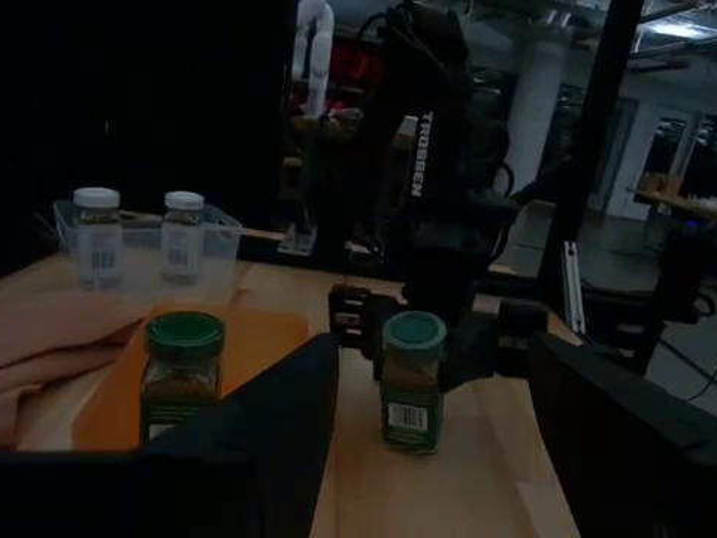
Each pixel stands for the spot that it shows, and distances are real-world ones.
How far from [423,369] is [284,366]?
10.56 inches

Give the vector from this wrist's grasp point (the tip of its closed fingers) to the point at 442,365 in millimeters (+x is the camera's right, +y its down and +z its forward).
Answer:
(45, 51, 245)

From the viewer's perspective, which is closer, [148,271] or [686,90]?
[148,271]

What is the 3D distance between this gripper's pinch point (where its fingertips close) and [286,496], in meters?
0.05

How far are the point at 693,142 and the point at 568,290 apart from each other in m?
4.62

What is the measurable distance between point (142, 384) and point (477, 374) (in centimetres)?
24.3

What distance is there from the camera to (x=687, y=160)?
166.74 inches

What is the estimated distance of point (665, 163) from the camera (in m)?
4.30

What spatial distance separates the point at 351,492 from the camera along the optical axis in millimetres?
323

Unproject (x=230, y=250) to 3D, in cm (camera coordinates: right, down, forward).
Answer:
(-16.8, -2.5, 65.6)

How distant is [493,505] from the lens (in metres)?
0.33

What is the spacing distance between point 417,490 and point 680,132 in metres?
5.08

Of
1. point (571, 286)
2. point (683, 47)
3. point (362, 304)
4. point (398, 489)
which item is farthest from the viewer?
point (683, 47)

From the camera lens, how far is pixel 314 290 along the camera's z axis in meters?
0.70

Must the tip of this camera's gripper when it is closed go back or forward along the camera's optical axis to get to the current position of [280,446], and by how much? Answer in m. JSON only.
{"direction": "back", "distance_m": 0.040}

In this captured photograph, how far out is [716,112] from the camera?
4115 millimetres

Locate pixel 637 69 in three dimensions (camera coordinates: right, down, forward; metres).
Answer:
(2.561, -1.836, 4.256)

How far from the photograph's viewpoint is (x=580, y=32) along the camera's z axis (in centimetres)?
445.2

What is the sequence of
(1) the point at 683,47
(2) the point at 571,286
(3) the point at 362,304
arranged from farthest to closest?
1. (1) the point at 683,47
2. (2) the point at 571,286
3. (3) the point at 362,304

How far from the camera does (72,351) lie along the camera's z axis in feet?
1.40

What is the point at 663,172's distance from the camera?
4.31 m

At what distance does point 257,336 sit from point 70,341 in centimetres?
15.6

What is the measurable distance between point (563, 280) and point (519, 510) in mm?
469

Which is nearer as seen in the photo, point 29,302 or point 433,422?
point 433,422

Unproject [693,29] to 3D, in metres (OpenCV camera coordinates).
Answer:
(2.957, -2.117, 4.038)

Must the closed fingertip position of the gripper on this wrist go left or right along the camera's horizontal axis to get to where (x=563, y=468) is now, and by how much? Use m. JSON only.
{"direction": "right", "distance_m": 0.020}

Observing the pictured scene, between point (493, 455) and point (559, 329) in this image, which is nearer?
point (493, 455)
